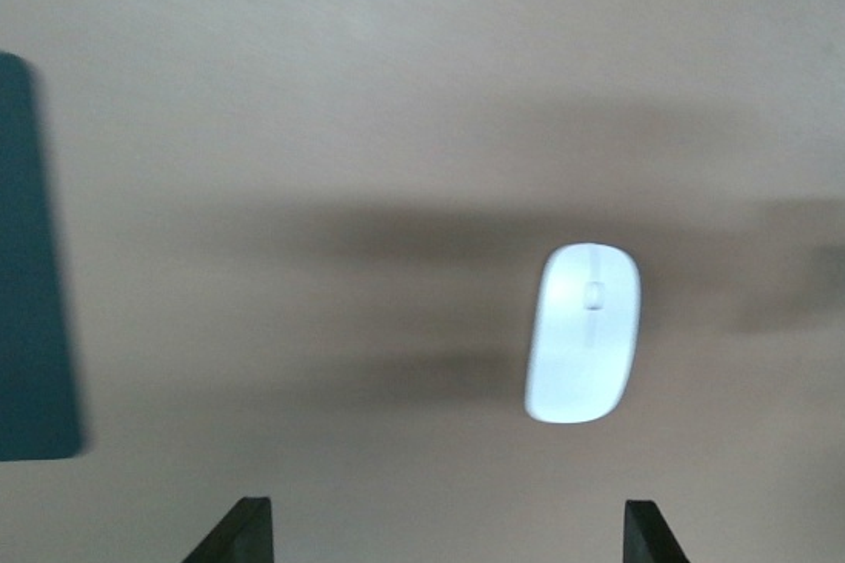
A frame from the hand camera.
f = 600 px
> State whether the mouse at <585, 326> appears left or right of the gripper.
Right!
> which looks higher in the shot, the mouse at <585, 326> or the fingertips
In the shot, the mouse at <585, 326> appears higher than the fingertips.
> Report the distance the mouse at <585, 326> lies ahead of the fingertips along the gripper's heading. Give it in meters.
That'd be 0.174 meters.
